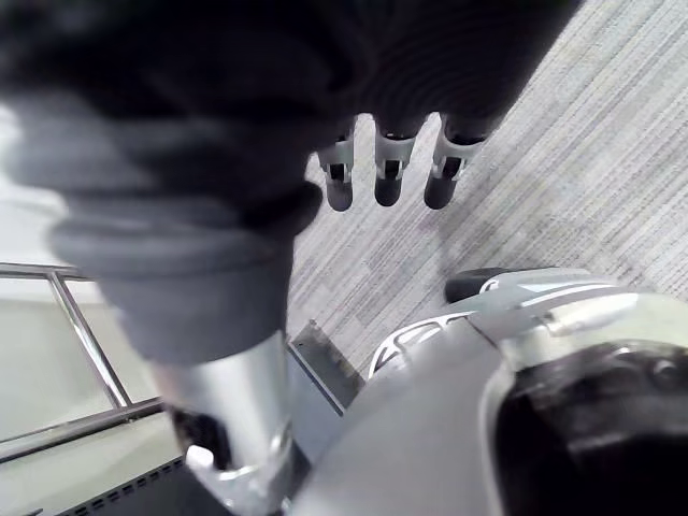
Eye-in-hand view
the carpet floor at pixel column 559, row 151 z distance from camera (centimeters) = 54.7
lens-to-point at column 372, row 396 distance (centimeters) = 10.2
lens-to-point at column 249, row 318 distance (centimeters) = 6.5
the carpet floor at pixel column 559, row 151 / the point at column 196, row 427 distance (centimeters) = 67.1
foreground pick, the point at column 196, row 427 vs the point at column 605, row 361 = point at column 196, row 427
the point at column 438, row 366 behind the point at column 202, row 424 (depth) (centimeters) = 3.4
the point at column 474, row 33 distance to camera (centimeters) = 6.0
